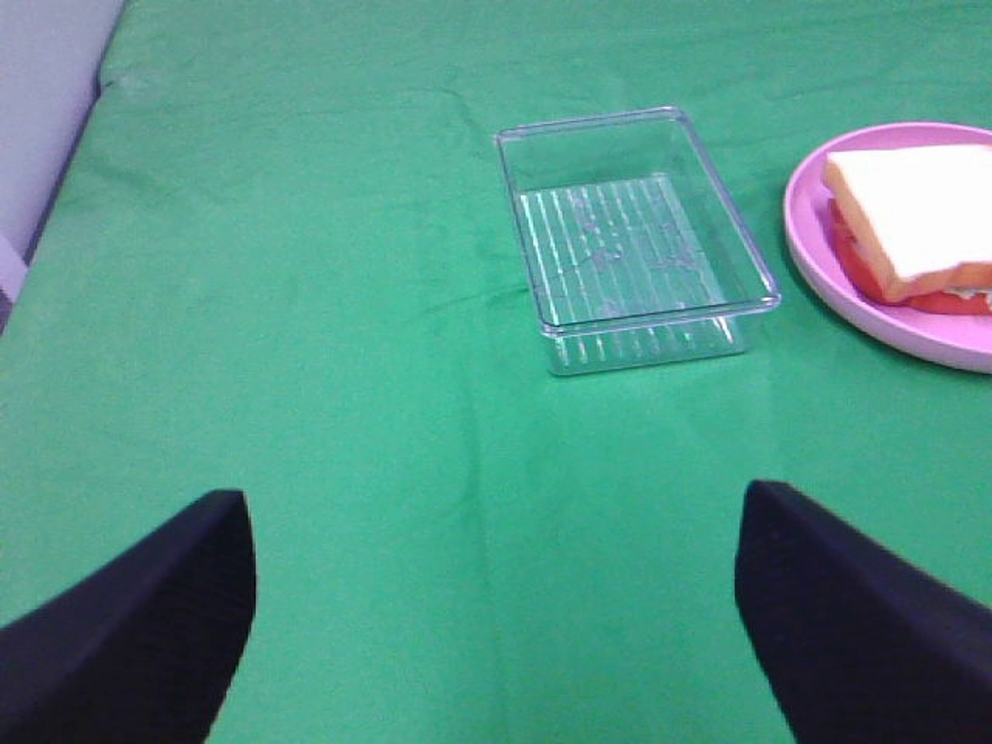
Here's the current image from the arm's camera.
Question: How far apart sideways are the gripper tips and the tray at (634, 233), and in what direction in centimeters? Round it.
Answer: 10 to the right

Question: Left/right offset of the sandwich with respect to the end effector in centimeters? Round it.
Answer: 25 to the right

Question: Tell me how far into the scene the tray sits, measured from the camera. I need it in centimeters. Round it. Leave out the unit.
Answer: 52

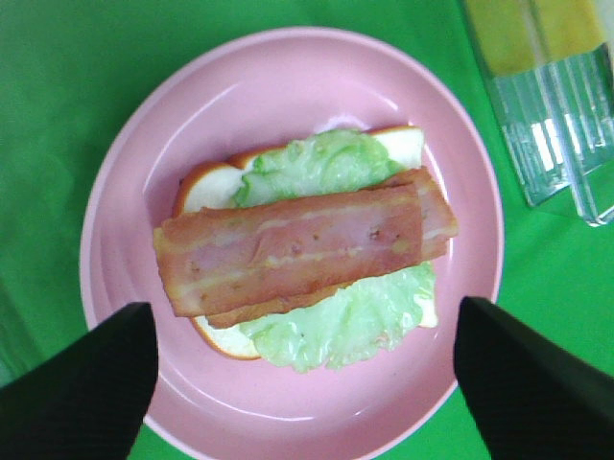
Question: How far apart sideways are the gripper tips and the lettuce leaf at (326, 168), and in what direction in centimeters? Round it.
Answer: 1 to the right

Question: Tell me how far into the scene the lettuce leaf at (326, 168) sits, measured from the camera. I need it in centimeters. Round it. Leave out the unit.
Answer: 22

